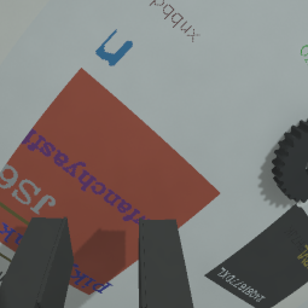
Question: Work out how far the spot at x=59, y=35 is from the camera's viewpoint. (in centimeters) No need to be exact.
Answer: 8

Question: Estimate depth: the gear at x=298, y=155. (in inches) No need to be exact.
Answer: 4

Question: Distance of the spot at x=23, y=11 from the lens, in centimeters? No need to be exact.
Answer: 8

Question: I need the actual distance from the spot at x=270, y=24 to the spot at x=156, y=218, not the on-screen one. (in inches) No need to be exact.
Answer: 4

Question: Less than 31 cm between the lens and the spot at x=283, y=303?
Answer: yes

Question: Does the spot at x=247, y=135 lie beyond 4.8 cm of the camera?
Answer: yes

